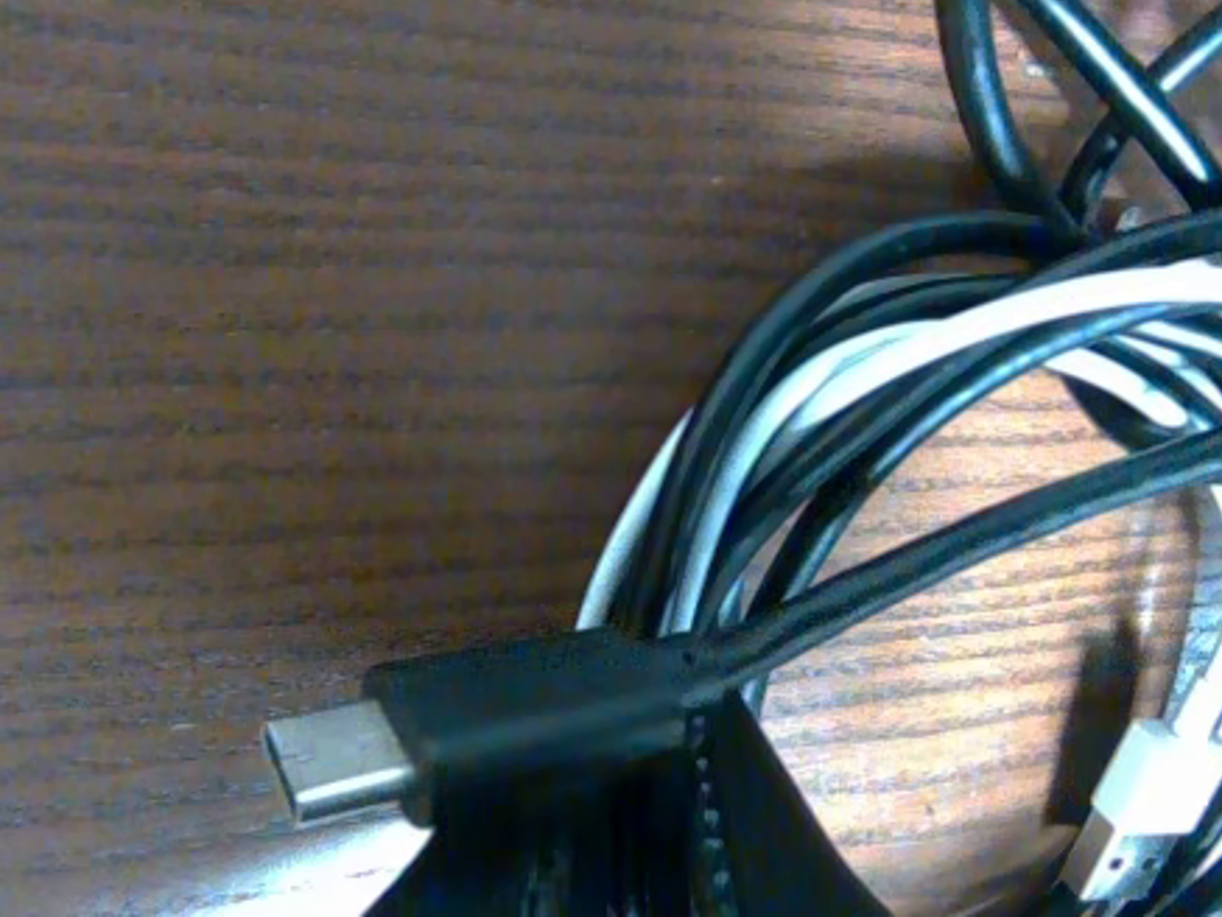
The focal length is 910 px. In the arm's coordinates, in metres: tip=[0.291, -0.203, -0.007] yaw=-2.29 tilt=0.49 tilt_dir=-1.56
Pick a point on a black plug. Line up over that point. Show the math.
Black plug: pixel (443, 722)
Spot straight below the gripper: (604, 713)
Error right in the picture ≈ -0.022 m
Error up in the picture ≈ 0.015 m
Picture right, in the arm's axes = (cos(yaw), sin(yaw)) = (cos(-2.29), sin(-2.29)) = (-0.659, -0.752)
Picture up, in the arm's axes = (-sin(yaw), cos(yaw)) = (0.752, -0.659)
Move = error right × picture right + error up × picture up = -0.022 × (-0.659, -0.752) + 0.015 × (0.752, -0.659) = (0.026, 0.007) m
New position = tip + move = (0.291, -0.203) + (0.026, 0.007) = (0.317, -0.196) m
Length of the move = √(0.026² + 0.007²) = 0.027 m
Already lined up (within 0.02 m)? 0.027 ≥ 0.02, so no
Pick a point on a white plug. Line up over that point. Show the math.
White plug: pixel (1145, 803)
Spot straight below the gripper: (604, 713)
Error right in the picture ≈ 0.070 m
Error up in the picture ≈ -0.019 m
Picture right, in the arm's axes = (cos(yaw), sin(yaw)) = (cos(-2.29), sin(-2.29)) = (-0.659, -0.752)
Picture up, in the arm's axes = (-sin(yaw), cos(yaw)) = (0.752, -0.659)
Move = error right × picture right + error up × picture up = 0.070 × (-0.659, -0.752) + (-0.019) × (0.752, -0.659) = (-0.060, -0.040) m
New position = tip + move = (0.291, -0.203) + (-0.060, -0.040) = (0.231, -0.243) m
Length of the move = √((-0.060)² + (-0.040)²) = 0.072 m
Already lined up (within 0.02 m)? 0.072 ≥ 0.02, so no
